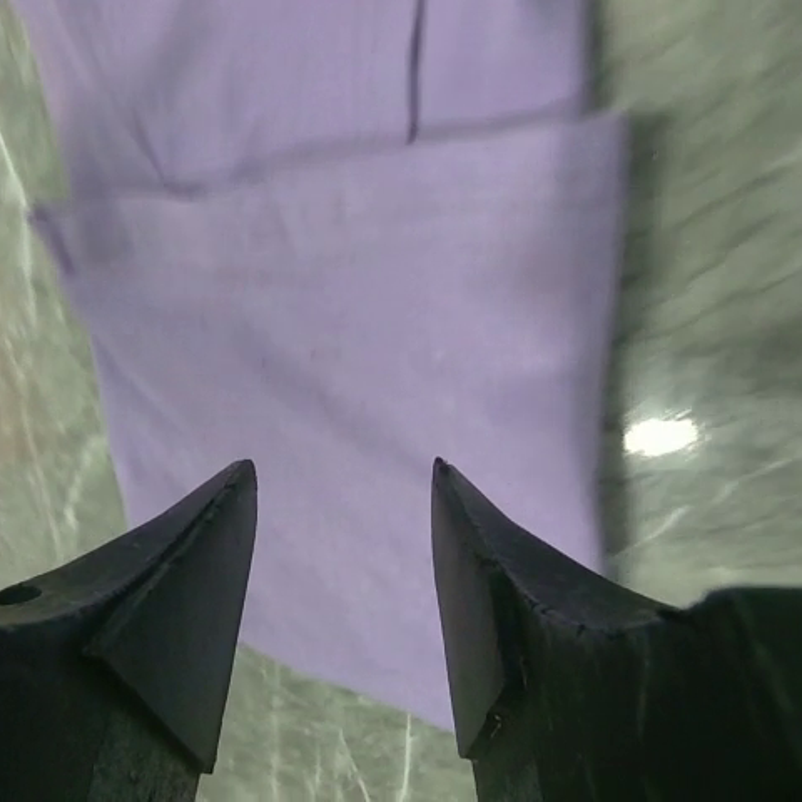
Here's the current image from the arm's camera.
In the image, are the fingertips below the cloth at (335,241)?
yes
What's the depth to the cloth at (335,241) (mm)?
232
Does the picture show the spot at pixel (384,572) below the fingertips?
yes
